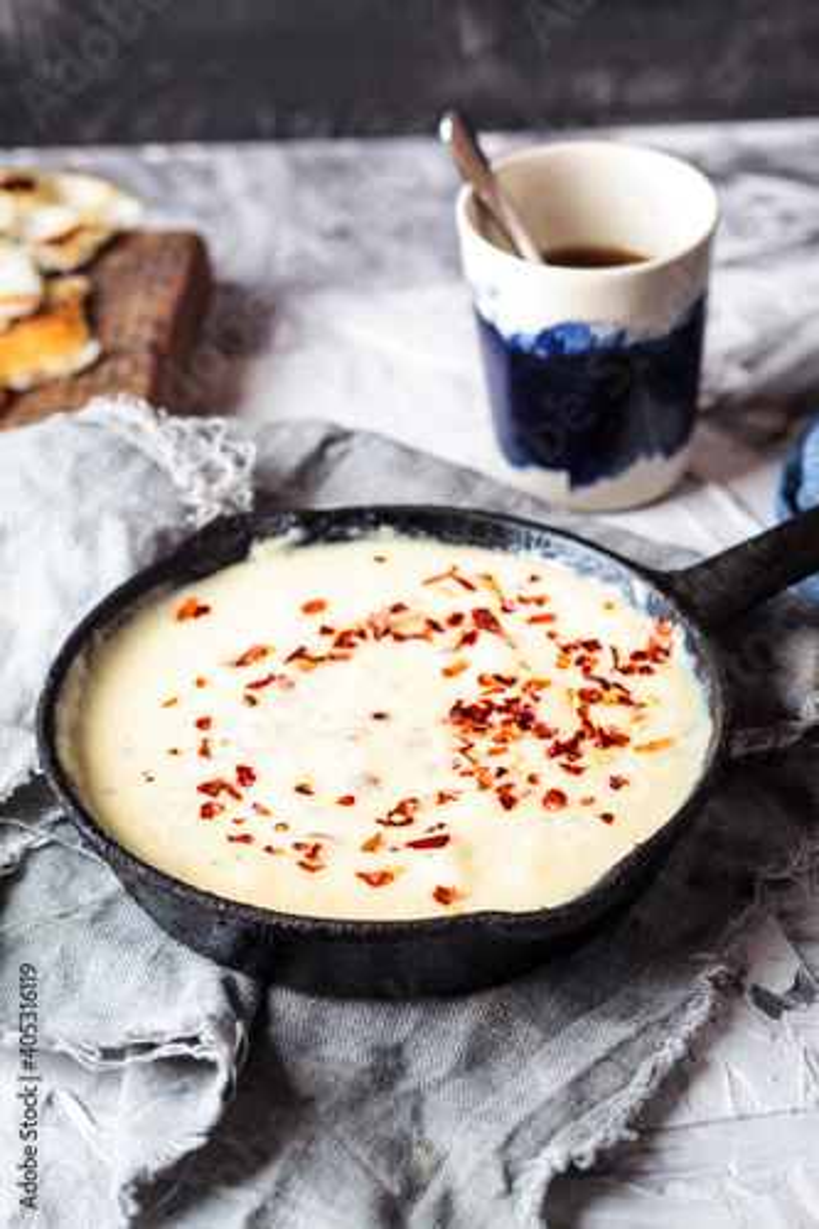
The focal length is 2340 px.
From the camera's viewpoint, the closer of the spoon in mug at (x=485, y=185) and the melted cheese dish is the melted cheese dish.
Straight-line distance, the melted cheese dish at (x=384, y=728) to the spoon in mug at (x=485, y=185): 0.20 m.
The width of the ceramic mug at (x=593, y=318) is 0.07 m.
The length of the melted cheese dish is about 0.17 m.
